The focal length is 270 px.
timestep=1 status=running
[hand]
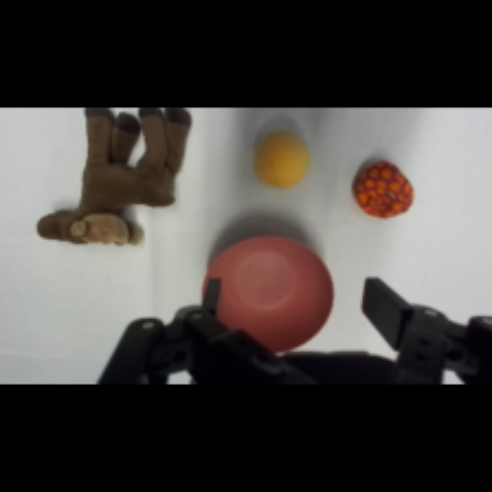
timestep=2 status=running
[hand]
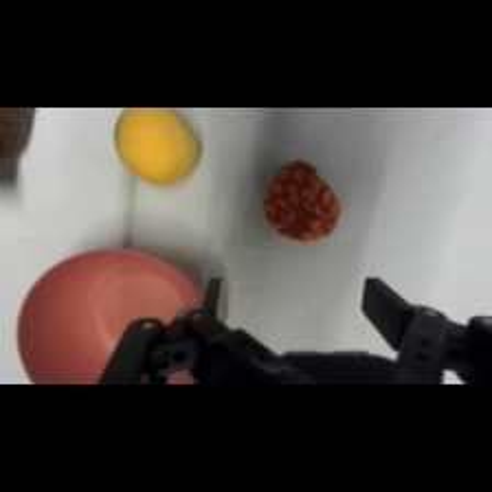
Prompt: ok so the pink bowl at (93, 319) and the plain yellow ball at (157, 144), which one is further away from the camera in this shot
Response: pink bowl

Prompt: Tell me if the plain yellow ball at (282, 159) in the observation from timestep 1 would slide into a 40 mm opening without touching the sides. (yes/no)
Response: no

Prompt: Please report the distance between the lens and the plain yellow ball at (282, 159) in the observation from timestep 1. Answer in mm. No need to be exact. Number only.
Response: 303

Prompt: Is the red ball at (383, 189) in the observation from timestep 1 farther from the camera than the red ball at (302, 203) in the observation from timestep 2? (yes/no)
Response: yes

